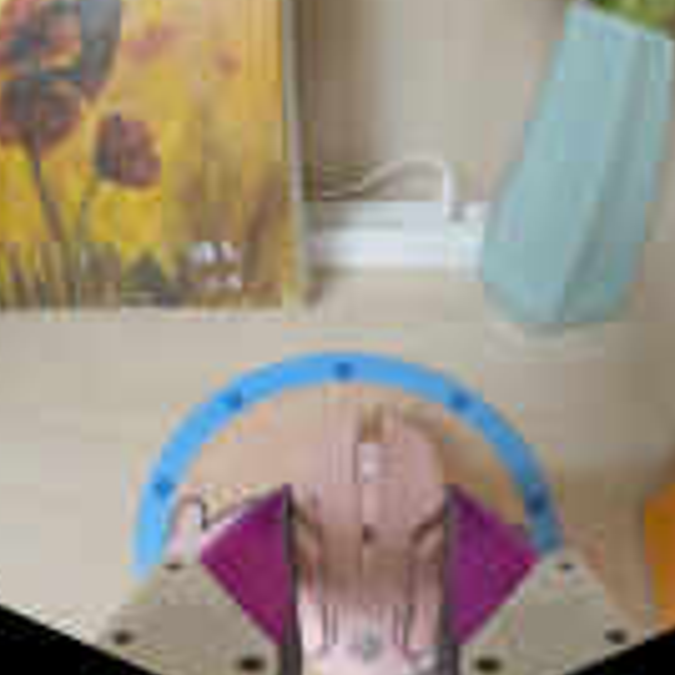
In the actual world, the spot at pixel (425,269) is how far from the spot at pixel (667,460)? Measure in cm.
21.2 cm
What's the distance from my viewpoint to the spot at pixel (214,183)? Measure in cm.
22.5 cm
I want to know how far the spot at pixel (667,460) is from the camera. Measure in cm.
20.3 cm
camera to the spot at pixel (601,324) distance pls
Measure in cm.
27.0 cm
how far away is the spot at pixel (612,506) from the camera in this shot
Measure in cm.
19.3 cm
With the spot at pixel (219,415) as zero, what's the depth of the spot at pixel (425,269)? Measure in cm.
6.6 cm
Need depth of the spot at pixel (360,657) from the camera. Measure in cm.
11.6 cm
